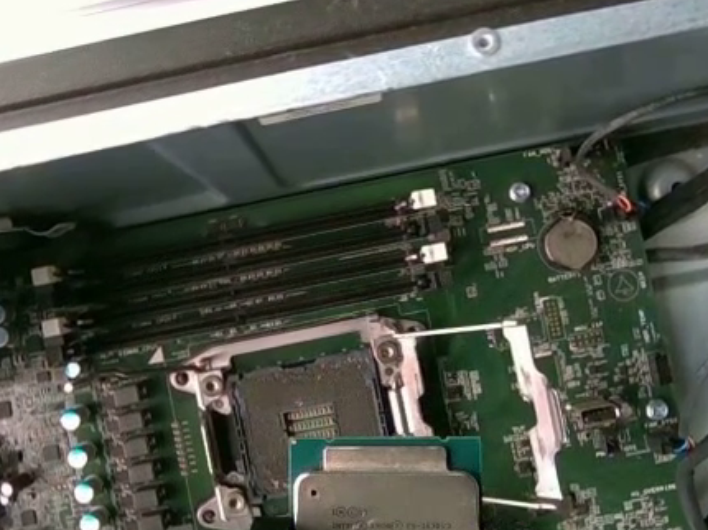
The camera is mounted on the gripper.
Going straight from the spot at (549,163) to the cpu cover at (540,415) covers 10.7cm.
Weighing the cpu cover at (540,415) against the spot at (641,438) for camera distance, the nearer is the cpu cover at (540,415).
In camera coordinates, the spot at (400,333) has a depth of 25.5cm.
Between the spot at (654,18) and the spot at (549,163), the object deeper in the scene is the spot at (549,163).
